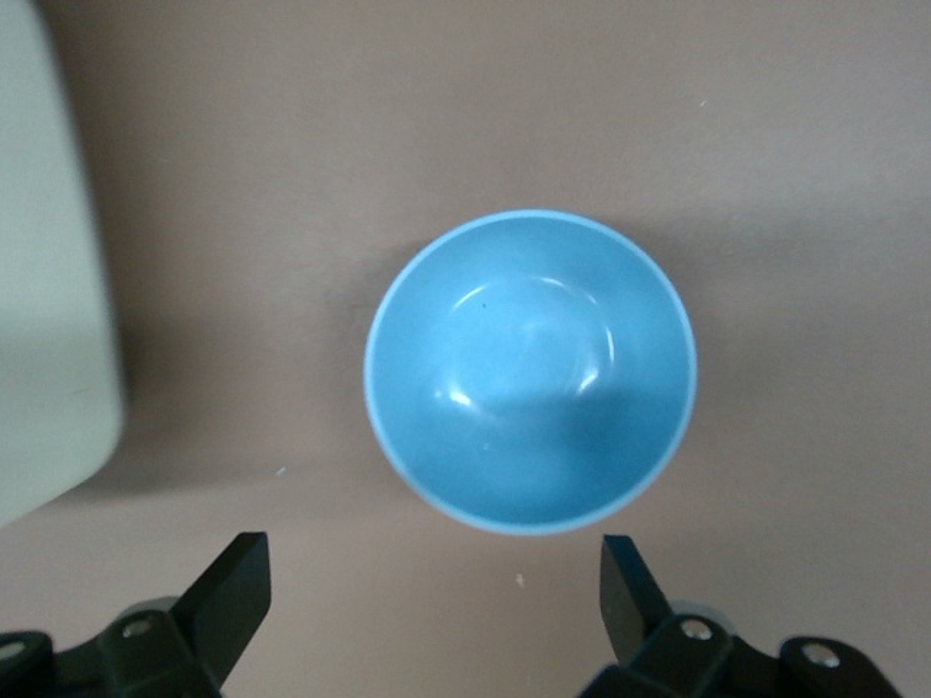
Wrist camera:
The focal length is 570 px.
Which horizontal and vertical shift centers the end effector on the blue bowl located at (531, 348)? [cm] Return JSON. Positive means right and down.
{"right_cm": 4.0, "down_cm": -5.6}
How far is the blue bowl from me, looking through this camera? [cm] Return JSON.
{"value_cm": 27.5}
